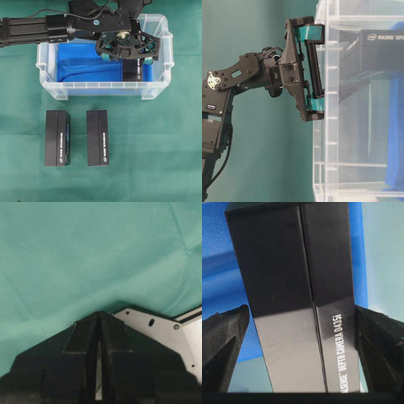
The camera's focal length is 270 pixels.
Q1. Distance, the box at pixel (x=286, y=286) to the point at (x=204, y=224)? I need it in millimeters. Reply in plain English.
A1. Somewhere around 105 millimeters.

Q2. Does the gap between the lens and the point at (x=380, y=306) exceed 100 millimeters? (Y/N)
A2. Y

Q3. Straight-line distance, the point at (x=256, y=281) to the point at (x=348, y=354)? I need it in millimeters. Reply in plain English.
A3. My estimate is 68 millimeters.

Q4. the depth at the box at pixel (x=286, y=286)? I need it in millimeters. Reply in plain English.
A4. 126 millimeters or so.

